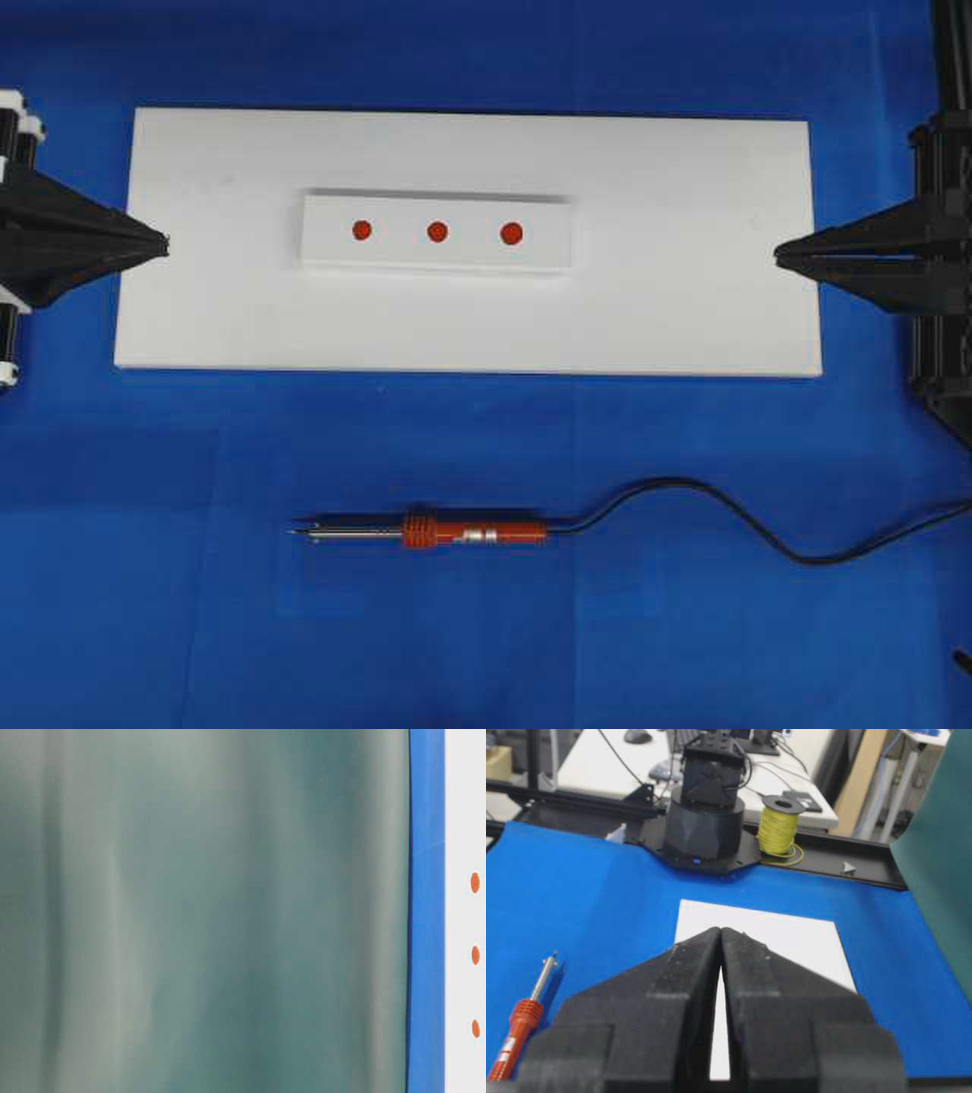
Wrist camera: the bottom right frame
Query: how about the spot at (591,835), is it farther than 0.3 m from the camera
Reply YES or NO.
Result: YES
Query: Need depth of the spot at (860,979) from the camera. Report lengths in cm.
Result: 53.9 cm from the camera.
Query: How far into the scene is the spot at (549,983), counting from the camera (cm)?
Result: Estimated at 44.8 cm.
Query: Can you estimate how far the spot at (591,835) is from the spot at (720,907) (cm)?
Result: I'd say 25.7 cm.
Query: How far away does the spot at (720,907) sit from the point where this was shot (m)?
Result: About 0.606 m from the camera.
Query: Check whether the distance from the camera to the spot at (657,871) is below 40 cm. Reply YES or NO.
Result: NO
